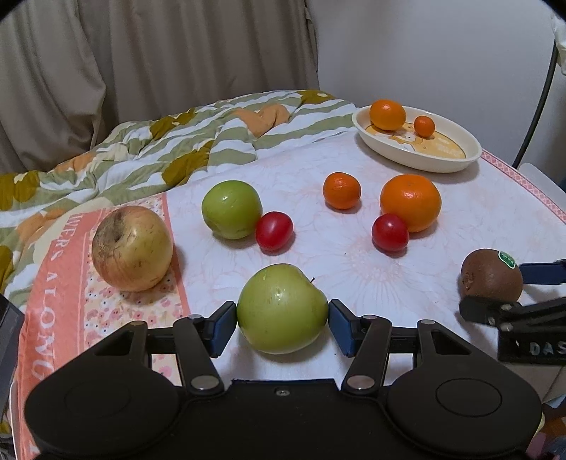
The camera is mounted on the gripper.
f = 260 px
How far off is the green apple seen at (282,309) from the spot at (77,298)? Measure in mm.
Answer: Approximately 214 millimeters.
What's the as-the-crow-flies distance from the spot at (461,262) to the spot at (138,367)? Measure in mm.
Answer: Approximately 244 millimeters.
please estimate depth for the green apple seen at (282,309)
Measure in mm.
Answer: Approximately 132 millimeters.
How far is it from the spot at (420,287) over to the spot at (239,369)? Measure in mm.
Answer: Approximately 147 millimeters.
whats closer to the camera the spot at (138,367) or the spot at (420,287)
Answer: The spot at (138,367).
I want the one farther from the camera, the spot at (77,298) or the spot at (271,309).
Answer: The spot at (77,298).
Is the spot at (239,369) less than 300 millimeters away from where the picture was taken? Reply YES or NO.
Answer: YES.
